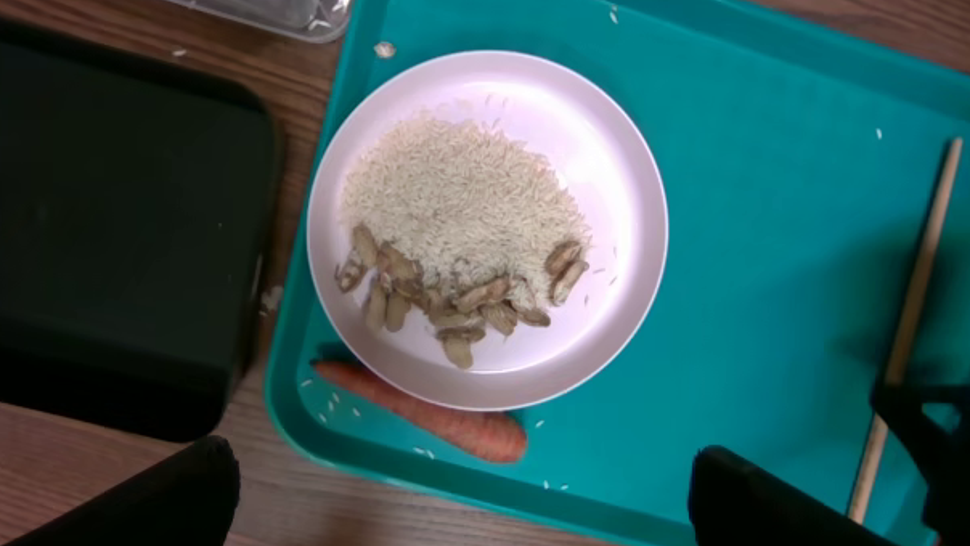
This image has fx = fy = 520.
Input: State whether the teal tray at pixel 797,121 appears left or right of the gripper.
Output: right
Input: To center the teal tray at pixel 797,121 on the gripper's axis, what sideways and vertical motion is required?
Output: right 7.0 in, up 1.1 in
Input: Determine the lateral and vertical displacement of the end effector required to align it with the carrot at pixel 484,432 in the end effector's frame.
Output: right 0.4 in, down 5.2 in
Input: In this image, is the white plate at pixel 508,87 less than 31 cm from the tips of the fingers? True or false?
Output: true
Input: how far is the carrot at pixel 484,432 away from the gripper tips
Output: ~8.0 in
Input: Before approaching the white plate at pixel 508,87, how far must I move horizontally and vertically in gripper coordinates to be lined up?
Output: right 0.9 in, up 1.8 in
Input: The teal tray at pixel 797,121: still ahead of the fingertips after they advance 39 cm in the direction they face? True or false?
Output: false
